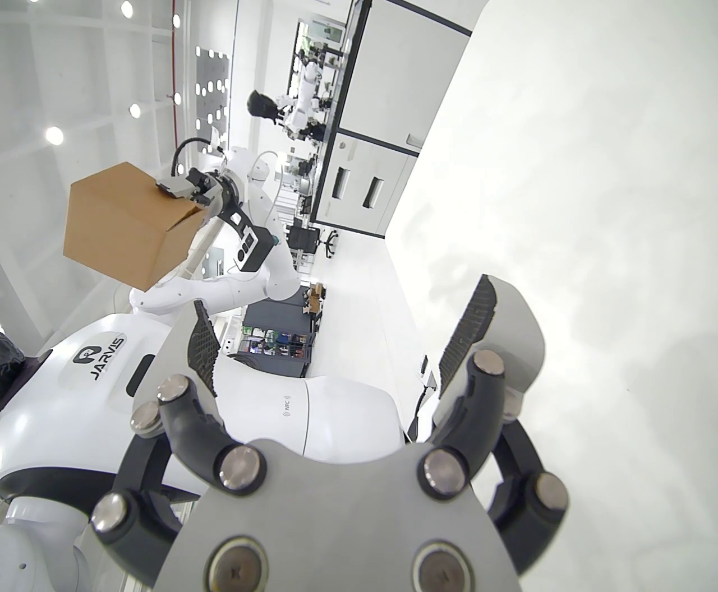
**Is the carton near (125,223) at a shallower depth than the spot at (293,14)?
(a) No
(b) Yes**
(b) Yes

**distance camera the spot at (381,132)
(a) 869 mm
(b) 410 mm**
(a) 869 mm

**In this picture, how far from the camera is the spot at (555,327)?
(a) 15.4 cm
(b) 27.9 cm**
(b) 27.9 cm

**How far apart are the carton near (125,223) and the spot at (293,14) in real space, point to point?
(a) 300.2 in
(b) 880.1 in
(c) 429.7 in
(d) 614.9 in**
(a) 300.2 in

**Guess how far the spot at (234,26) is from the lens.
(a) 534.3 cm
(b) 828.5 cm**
(a) 534.3 cm

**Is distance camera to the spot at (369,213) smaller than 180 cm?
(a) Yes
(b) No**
(a) Yes

